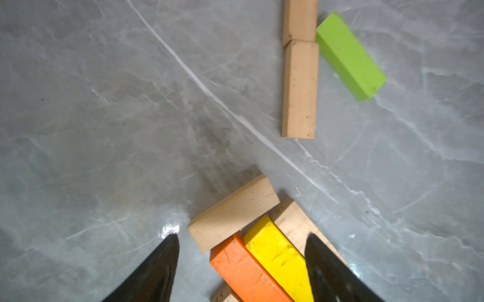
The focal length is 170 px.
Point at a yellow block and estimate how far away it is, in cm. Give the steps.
Location: (275, 256)
Edges: (270, 274), (297, 251)
Size in the image = √((297 − 270)² + (274 − 251)²) = 35 px
Actual size ≈ 3.0 cm
Distance from the camera = focal length × actual size / size in the image = 170 × 3.0 / 35 = 14.6 cm
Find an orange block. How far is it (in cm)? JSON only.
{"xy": [243, 272], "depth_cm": 14.1}
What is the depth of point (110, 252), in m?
0.14
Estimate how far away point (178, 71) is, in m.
0.14
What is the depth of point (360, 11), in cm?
16.3
